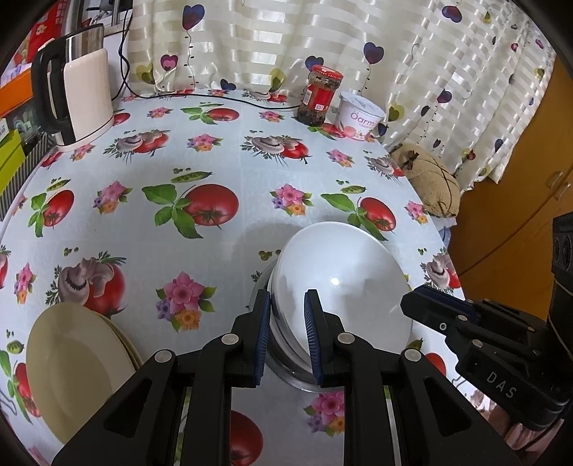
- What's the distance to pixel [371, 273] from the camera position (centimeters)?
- 17 centimeters.
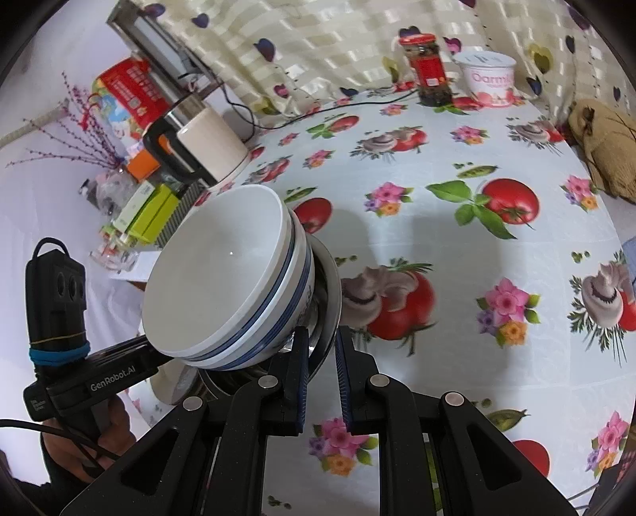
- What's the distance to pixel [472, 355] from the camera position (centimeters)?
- 15 centimeters.
